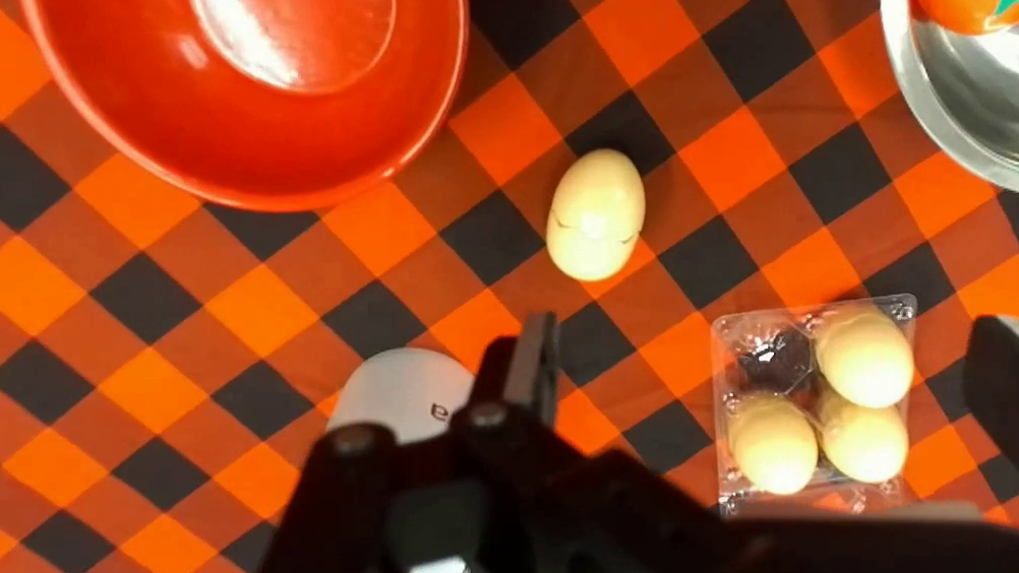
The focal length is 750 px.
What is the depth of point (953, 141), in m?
0.295
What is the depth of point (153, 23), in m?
0.319
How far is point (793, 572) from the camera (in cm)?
7.7
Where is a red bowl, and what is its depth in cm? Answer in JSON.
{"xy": [248, 12], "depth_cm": 32.7}
